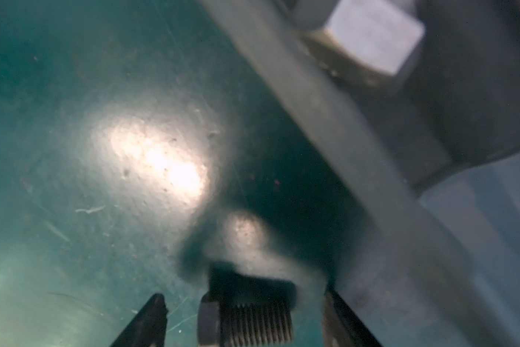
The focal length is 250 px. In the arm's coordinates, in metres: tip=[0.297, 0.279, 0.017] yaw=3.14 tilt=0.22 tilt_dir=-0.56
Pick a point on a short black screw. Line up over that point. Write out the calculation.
Short black screw: at (243, 328)
Where the gripper would land: (237, 314)
Offset right in the image ≈ 0.003 m
Offset up in the image ≈ 0.000 m
Image right, in the arm's axes = (cos(yaw), sin(yaw)) = (cos(3.14), sin(3.14)) = (-1.000, 0.002)
Image up, in the arm's axes = (-sin(yaw), cos(yaw)) = (-0.002, -1.000)
Move = offset right × image right + offset up × image up = 0.003 × (-1.000, 0.002) + 0.000 × (-0.002, -1.000) = (-0.003, 0.000) m
Target = tip + move = (0.297, 0.279) + (-0.003, 0.000) = (0.294, 0.279) m
Distance to move = √((-0.003)² + 0.000²) = 0.003 m
Lined up before moving (within 0.02 m)? 0.003 < 0.02, so yes
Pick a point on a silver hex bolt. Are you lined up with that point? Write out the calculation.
Silver hex bolt: at (363, 35)
Where the gripper would land: (237, 314)
Offset right in the image ≈ 0.025 m
Offset up in the image ≈ 0.086 m
Image right, in the arm's axes = (cos(yaw), sin(yaw)) = (cos(3.14), sin(3.14)) = (-1.000, 0.002)
Image up, in the arm's axes = (-sin(yaw), cos(yaw)) = (-0.002, -1.000)
Move = offset right × image right + offset up × image up = 0.025 × (-1.000, 0.002) + 0.086 × (-0.002, -1.000) = (-0.025, -0.086) m
Target = tip + move = (0.297, 0.279) + (-0.025, -0.086) = (0.272, 0.193) m
Distance to move = √((-0.025)² + (-0.086)²) = 0.090 m
Lined up (within 0.02 m)? 0.090 ≥ 0.02, so no
